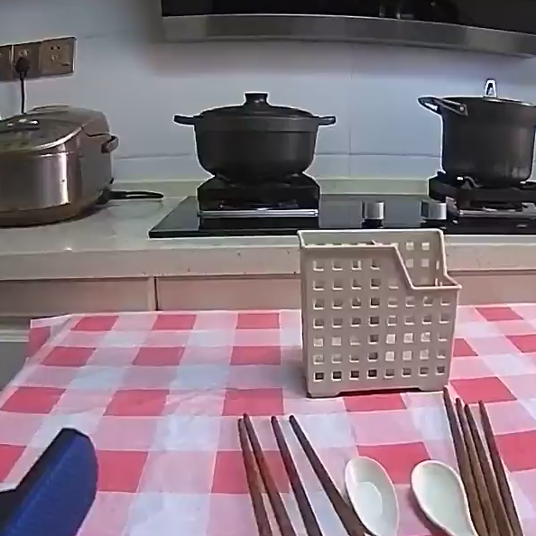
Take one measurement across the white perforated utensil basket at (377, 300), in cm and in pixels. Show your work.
Actual span: about 14.4 cm
Edge pixels: (301, 314), (455, 310)
Apparent span = sqrt((455 - 301)^2 + (314 - 310)^2) = 154 px
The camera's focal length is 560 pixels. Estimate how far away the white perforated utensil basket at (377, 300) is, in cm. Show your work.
Distance from the camera = focal length * actual span / apparent span = 560 * 14.4 / 154 = 52.4 cm
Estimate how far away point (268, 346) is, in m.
0.651
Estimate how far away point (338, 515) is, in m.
0.352
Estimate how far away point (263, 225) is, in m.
0.876
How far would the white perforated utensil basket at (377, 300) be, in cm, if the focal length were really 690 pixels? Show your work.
Distance from the camera = focal length * actual span / apparent span = 690 * 14.4 / 154 = 64.5 cm
